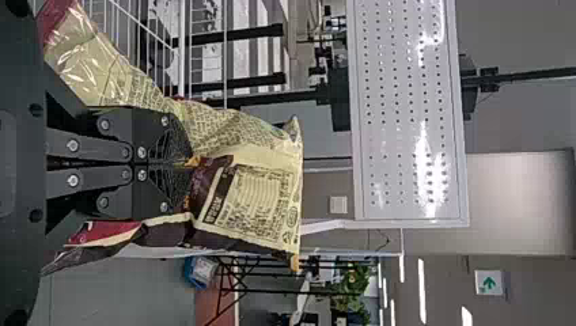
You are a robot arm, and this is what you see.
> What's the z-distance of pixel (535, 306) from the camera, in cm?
226.1 centimetres or so.
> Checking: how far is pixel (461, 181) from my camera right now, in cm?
About 50.8 centimetres.
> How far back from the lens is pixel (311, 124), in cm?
Somewhere near 227.9 centimetres.
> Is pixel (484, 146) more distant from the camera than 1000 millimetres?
Yes
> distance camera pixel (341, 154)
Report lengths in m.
2.217 metres from the camera.
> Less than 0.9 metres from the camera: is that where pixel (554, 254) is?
No
